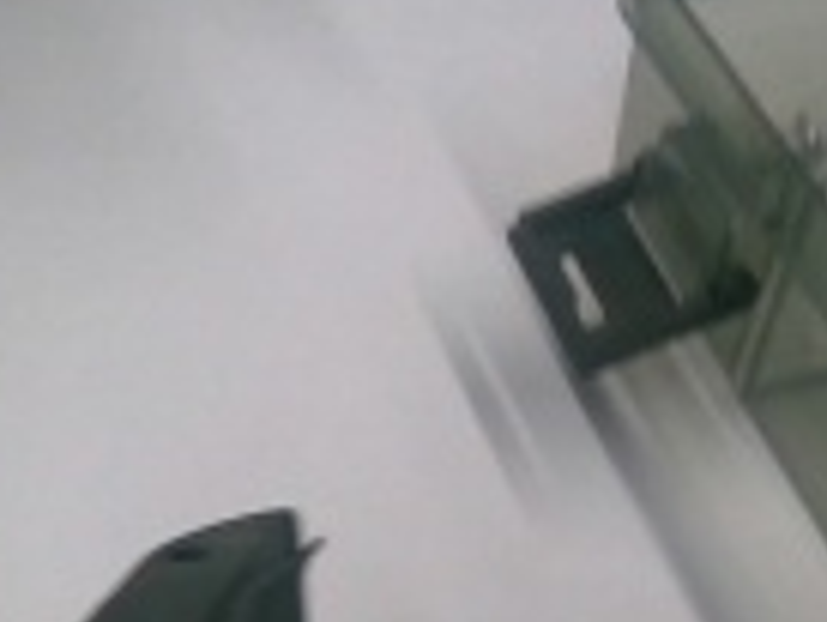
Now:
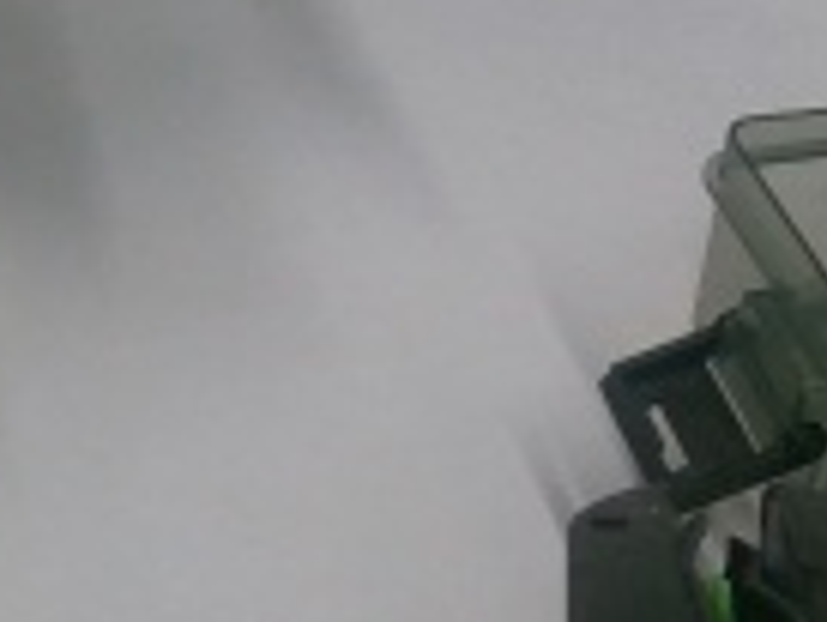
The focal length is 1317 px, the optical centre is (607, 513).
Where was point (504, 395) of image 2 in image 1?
[403, 253]
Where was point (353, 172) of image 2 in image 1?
[235, 13]
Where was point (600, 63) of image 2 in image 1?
out of view
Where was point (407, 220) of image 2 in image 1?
[296, 65]
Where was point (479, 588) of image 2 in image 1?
[376, 460]
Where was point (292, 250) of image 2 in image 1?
[167, 97]
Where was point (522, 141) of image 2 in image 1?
out of view
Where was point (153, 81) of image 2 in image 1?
out of view
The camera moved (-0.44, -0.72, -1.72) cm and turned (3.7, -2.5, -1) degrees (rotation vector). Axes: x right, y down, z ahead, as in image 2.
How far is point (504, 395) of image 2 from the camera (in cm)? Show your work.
Match in image 1: (403, 253)
Lens distortion: small
With the camera's turn undone = (403, 253) rotated by (-3.7, 2.5, 1) degrees = (467, 339)
Disparity in y = 339 − 395 = -56 px
Pixels from centre = 339 − 513 = -174 px
Depth = (focal length × move down − pixels from centre × move ahead) / disparity = (1317 × (-0.72) − (-174) × (-1.72)) / (-56) = (-948.24 − 299.28) / (-56) = -1247.52 / (-56) = 22.3 cm
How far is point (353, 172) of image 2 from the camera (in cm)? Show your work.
Match in image 1: (235, 13)
Lens distortion: small
With the camera's turn undone = (235, 13) rotated by (-3.7, 2.5, 1) degrees = (311, 107)
Disparity in y = 107 − 172 = -65 px
Pixels from centre = 107 − 513 = -406 px
Depth = (focal length × move down − pixels from centre × move ahead) / disparity = (1317 × (-0.72) − (-406) × (-1.72)) / (-65) = (-948.24 − 698.32) / (-65) = -1646.56 / (-65) = 25.3 cm
